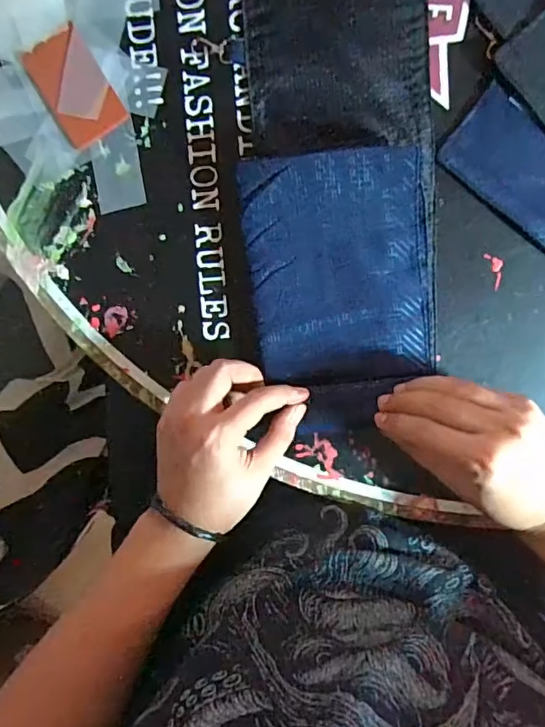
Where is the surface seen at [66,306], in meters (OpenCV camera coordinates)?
(-0.173, -0.048, 0.427)

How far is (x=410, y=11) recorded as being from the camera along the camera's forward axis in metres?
0.383

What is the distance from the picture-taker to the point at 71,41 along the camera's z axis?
1.319ft

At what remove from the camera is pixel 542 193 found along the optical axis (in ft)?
1.256

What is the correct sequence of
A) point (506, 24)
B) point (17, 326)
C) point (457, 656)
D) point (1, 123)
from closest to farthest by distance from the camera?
point (457, 656) → point (506, 24) → point (1, 123) → point (17, 326)

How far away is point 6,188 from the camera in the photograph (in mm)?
426

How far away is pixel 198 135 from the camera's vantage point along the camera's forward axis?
40.7 centimetres

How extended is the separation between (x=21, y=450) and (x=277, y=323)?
0.552 m

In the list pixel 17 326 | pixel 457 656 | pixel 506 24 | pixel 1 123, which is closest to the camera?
pixel 457 656

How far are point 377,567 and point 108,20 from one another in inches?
18.24

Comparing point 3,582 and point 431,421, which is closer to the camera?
point 431,421

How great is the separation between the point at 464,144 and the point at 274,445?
0.885 feet

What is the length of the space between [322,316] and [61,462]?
0.588m

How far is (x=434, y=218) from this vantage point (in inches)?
15.44

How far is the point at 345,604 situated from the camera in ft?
1.158

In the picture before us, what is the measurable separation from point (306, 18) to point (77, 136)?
20.1 centimetres

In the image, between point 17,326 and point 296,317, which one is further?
point 17,326

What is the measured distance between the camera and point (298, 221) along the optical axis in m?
0.380

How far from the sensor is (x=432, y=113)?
15.23 inches

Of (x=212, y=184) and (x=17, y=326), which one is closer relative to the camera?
(x=212, y=184)

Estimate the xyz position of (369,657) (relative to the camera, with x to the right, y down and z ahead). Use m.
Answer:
(0.055, 0.166, 0.289)

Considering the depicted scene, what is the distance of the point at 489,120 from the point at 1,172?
15.43 inches

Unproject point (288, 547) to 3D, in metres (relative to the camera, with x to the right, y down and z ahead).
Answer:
(0.012, 0.144, 0.398)
